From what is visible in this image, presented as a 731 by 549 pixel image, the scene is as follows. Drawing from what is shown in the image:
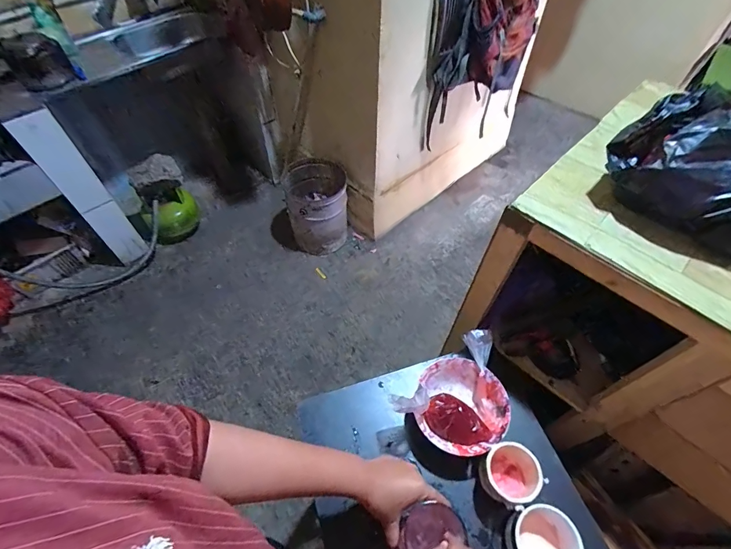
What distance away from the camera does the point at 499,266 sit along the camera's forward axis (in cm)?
63.0

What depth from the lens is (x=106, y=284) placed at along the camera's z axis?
5.926 ft

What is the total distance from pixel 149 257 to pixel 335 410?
5.229ft

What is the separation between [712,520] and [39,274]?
2.525 metres

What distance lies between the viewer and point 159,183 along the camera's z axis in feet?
5.721

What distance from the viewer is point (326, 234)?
5.791 ft

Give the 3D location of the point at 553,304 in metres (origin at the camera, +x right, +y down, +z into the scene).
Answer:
(0.376, 0.061, 0.740)

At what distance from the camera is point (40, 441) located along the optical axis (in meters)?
0.229

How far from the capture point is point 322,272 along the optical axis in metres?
1.785

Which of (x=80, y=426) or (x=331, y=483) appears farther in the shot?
(x=331, y=483)

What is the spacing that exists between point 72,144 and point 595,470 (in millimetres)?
2080

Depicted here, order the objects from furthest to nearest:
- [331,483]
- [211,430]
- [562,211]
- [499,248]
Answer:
[499,248]
[562,211]
[331,483]
[211,430]

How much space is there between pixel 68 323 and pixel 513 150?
2678 mm

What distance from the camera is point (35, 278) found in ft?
5.630

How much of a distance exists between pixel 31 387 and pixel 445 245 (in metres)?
1.776

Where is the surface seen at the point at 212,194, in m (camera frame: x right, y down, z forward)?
(-0.969, -0.509, 2.337)

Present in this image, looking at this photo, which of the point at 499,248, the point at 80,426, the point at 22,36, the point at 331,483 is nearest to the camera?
the point at 80,426

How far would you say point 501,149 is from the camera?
247.4cm

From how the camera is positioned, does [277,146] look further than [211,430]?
Yes

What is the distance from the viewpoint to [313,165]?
5.873ft

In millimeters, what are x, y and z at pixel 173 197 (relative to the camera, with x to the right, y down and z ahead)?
(-958, -384, 1843)

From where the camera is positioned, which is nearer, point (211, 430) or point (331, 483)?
point (211, 430)

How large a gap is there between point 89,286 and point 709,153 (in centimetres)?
223.5
